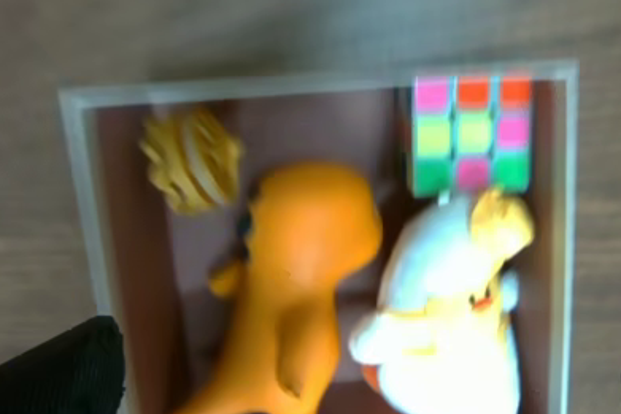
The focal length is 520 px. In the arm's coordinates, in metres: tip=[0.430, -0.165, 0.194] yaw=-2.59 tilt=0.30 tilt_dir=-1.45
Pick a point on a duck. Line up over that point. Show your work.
Duck: at (448, 310)
Spot straight below the gripper: (334, 173)
Error right in the image ≈ 0.048 m
Error up in the image ≈ -0.057 m
Image right, in the arm's axes = (cos(yaw), sin(yaw)) = (cos(-2.59), sin(-2.59)) = (-0.852, -0.524)
Image up, in the arm's axes = (-sin(yaw), cos(yaw)) = (0.524, -0.852)
Move = error right * image right + error up * image up = 0.048 * (-0.852, -0.524) + (-0.057) * (0.524, -0.852) = (-0.071, 0.023) m
Target = tip + move = (0.430, -0.165) + (-0.071, 0.023) = (0.359, -0.142) m
Distance to move = sqrt((-0.071)^2 + 0.023^2) = 0.075 m
Lined up to begin with (within 0.02 m)? 0.075 >= 0.02, so no
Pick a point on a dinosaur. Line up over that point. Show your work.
Dinosaur: at (289, 292)
Spot straight below the gripper: (334, 173)
Error right in the image ≈ -0.022 m
Error up in the image ≈ -0.052 m
Image right, in the arm's axes = (cos(yaw), sin(yaw)) = (cos(-2.59), sin(-2.59)) = (-0.852, -0.524)
Image up, in the arm's axes = (-sin(yaw), cos(yaw)) = (0.524, -0.852)
Move = error right * image right + error up * image up = -0.022 * (-0.852, -0.524) + (-0.052) * (0.524, -0.852) = (-0.009, 0.056) m
Target = tip + move = (0.430, -0.165) + (-0.009, 0.056) = (0.421, -0.109) m
Distance to move = sqrt((-0.009)^2 + 0.056^2) = 0.057 m
Lined up to begin with (within 0.02 m)? 0.057 >= 0.02, so no
